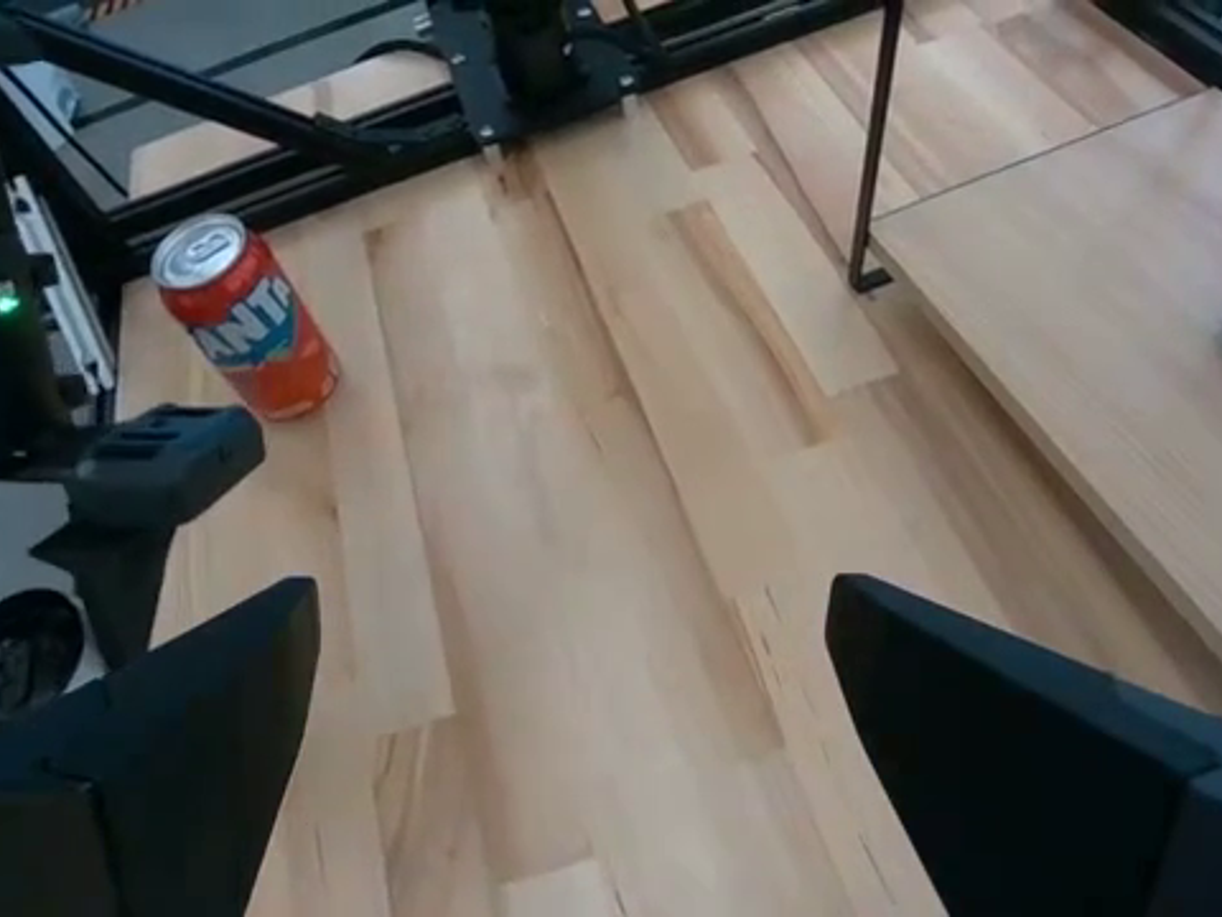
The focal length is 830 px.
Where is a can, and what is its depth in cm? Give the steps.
Location: (232, 296)
Edge pixels: (182, 225), (306, 411)
Span in pixels = √((306 − 182)² + (411 − 225)²) = 224 px
Real span ≈ 12.7 cm
Depth = focal length × real span ÷ span in pixels = 830 × 12.7 ÷ 224 = 47.1 cm
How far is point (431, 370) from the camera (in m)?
0.52
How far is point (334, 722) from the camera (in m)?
0.41
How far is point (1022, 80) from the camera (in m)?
0.53
